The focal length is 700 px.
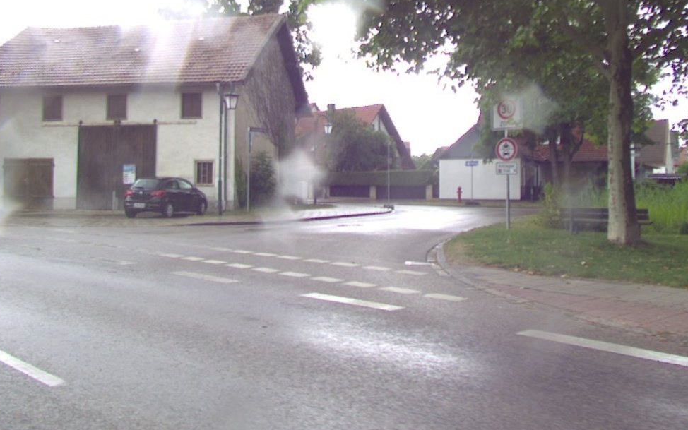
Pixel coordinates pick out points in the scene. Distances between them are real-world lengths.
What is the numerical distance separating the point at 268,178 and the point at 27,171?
1052 cm

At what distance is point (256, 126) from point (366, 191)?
20746 mm

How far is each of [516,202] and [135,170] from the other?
83.8ft

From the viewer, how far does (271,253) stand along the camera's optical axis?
13.4 meters

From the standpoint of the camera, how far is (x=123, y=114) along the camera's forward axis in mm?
29617

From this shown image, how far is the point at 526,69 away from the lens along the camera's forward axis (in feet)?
40.1

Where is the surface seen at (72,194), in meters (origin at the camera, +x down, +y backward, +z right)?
(-0.88, -30.08, -11.69)

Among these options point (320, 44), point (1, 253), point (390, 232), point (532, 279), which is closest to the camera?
point (532, 279)

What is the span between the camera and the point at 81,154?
29.9m

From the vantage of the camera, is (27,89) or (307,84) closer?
(27,89)

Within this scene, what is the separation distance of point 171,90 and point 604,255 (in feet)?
70.4

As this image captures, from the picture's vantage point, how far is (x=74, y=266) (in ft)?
37.8

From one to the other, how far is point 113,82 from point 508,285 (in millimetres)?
23815

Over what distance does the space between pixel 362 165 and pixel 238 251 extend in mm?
38533

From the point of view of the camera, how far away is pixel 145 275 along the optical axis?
1043 cm

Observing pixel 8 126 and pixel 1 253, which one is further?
pixel 8 126

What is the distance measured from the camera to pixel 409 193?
163 ft

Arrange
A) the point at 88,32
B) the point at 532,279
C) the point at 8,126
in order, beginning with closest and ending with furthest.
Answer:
the point at 532,279, the point at 8,126, the point at 88,32

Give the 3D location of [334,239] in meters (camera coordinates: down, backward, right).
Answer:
(0.54, -16.55, -0.24)

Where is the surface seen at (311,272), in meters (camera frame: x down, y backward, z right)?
(0.83, -10.80, -0.51)

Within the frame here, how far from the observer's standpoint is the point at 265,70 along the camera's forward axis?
32.8 m

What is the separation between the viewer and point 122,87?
28.6 m

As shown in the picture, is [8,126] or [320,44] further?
[320,44]
